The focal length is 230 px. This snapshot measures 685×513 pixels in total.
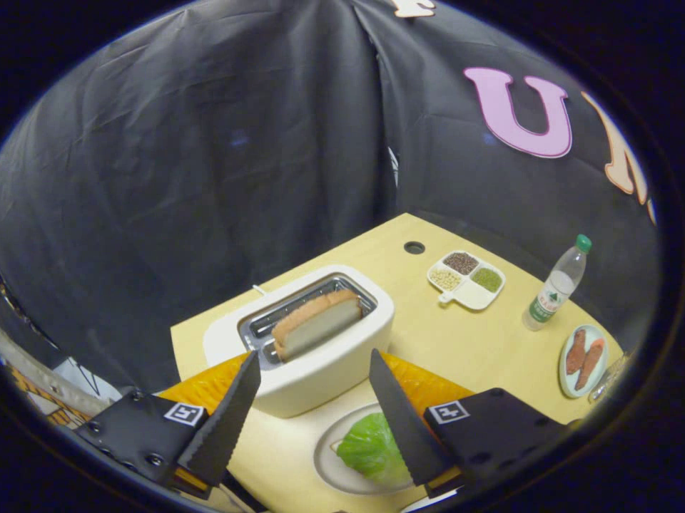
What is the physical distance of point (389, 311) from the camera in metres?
0.222

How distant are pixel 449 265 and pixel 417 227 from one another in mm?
223

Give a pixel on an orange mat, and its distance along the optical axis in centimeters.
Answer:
(209,388), 7.9 centimeters

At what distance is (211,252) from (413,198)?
67.7cm

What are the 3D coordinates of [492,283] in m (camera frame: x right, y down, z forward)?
(0.320, 0.062, 0.420)

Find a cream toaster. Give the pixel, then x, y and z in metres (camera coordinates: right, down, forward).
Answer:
[316, 356], at (-0.021, 0.099, 0.183)

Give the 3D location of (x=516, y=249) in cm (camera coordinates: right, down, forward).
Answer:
(53.0, -3.0, 56.2)

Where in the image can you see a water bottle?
[558, 284]

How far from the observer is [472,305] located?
385 millimetres

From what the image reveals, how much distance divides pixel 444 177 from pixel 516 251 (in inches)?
13.54

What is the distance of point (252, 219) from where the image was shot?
2.103 feet

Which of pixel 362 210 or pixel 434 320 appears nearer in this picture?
pixel 434 320

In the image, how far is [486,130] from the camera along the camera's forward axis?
1.461 ft

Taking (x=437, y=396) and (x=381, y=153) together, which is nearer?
(x=437, y=396)

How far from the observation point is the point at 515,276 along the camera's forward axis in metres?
0.448

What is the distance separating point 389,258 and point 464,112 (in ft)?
1.735

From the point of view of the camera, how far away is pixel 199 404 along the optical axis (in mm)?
64

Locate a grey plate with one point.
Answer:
[334, 456]

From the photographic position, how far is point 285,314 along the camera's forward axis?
9.32 inches

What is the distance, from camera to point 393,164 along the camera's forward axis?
2.387 ft

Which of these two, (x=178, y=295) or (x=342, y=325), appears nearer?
(x=342, y=325)

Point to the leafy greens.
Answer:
(369,445)
